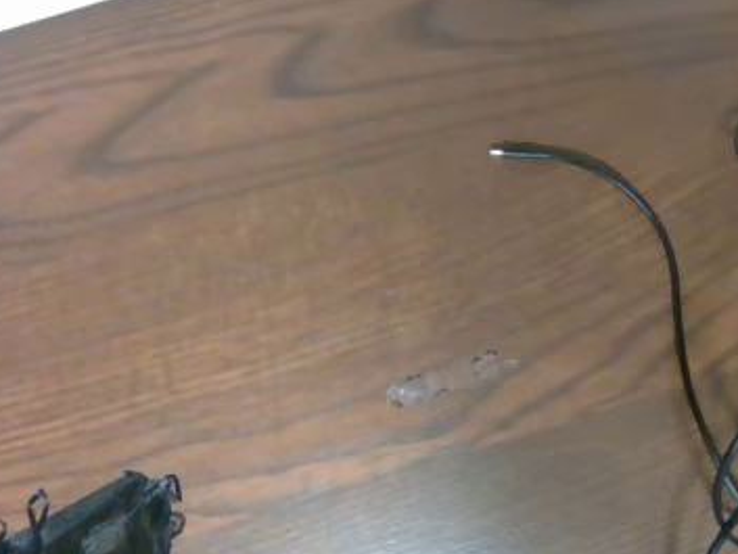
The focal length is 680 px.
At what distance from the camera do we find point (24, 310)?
470 millimetres

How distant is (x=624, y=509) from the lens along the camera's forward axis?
15.06 inches

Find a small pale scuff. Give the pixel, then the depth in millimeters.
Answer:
(448, 381), 413 millimeters

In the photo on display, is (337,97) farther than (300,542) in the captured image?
Yes

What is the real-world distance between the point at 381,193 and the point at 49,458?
0.263 meters

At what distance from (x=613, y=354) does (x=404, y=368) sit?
0.423 ft

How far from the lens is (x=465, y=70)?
1.451ft

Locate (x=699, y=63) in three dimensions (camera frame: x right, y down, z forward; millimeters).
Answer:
(214, -139, 414)

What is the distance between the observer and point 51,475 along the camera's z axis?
0.450 meters

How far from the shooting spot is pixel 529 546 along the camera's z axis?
39.0 cm

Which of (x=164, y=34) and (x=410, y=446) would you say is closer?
(x=410, y=446)

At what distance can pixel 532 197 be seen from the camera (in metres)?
0.421

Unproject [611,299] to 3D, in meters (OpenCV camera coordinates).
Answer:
(0.150, 0.014, 0.402)

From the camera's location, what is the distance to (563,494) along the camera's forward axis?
0.391m

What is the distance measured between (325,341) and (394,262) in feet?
0.214

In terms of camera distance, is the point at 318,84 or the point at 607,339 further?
the point at 318,84

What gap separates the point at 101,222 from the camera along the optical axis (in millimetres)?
470

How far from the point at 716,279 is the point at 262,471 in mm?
303
